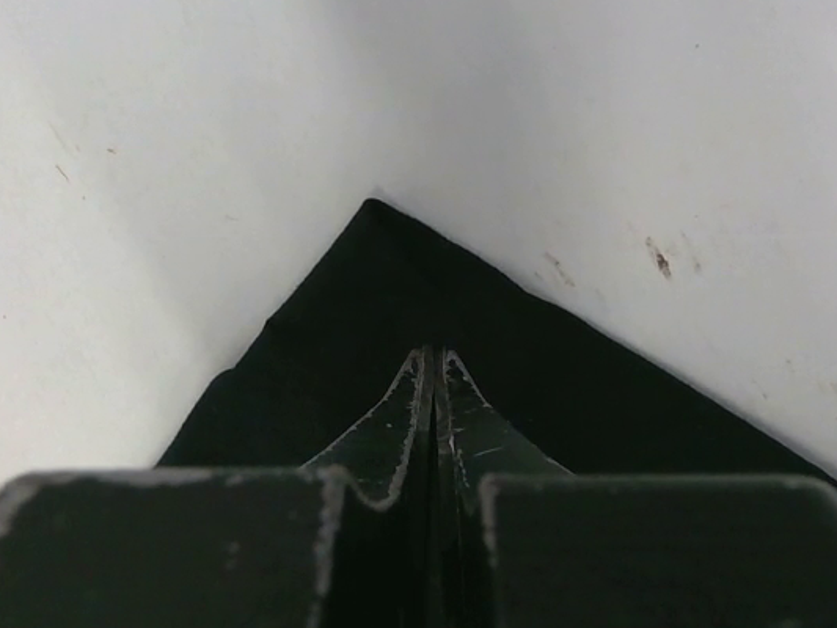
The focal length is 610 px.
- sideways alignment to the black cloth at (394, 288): 11 mm left
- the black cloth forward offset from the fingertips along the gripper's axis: 13 mm
